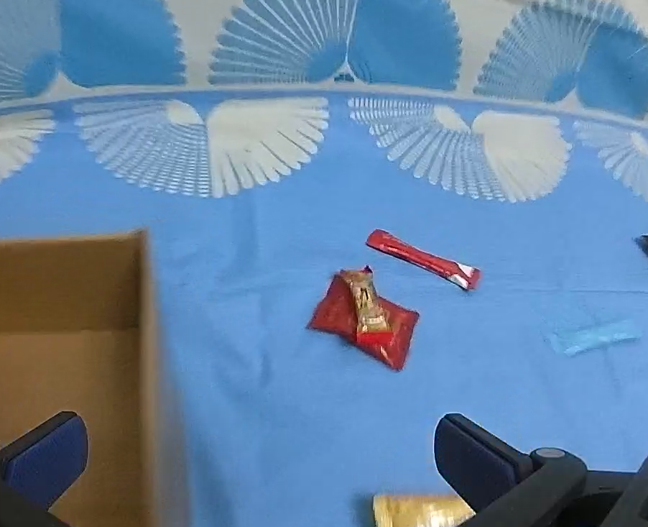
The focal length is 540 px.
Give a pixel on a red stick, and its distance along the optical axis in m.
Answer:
[424,261], 0.459 m

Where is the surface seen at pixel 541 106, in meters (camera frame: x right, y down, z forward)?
(0.273, -0.194, 0.607)

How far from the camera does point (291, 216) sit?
1.573 feet

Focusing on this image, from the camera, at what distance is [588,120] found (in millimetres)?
620

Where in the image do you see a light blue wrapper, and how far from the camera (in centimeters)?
(593, 336), 44.0 centimeters

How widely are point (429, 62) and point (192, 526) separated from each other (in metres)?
0.504

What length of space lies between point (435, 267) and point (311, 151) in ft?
0.573

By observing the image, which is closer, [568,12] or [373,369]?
[373,369]

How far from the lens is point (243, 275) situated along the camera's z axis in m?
0.434

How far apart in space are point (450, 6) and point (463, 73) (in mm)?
82

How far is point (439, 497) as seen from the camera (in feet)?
1.052

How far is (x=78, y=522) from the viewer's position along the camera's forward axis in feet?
0.894

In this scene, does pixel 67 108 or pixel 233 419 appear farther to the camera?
pixel 67 108

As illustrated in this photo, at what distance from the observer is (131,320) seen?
13.80 inches

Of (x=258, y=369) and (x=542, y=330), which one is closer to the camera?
(x=258, y=369)

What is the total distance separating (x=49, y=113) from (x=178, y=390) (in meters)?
0.346

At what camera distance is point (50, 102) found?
0.497 meters

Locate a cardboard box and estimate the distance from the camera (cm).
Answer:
(148, 354), 24.5 cm

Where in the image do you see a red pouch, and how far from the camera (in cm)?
(399, 343), 41.0 cm

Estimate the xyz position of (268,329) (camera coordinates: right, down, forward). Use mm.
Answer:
(-42, 51, 407)

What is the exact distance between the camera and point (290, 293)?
1.410 ft
